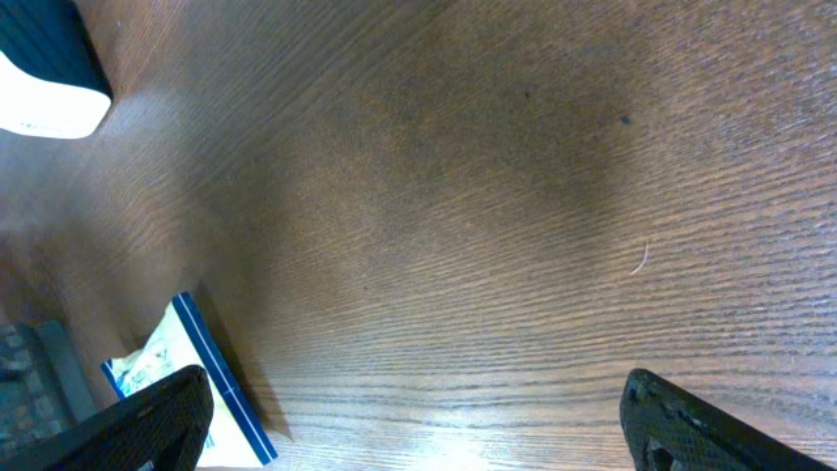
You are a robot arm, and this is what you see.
Query: Still short of the small packet after the jaws advance 300 mm straight ahead? Return JSON.
Result: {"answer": false}
Query: do i go right to grab the small packet? Return JSON.
Result: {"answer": false}
